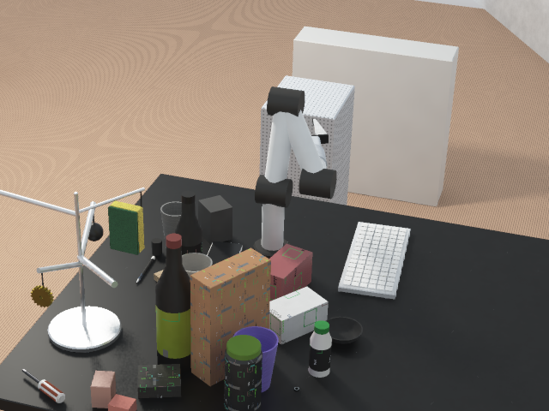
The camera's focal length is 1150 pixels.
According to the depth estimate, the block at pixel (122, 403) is 7.2 ft from the camera.
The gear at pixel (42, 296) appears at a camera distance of 7.5 ft.
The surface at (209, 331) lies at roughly 7.3 ft from the camera.
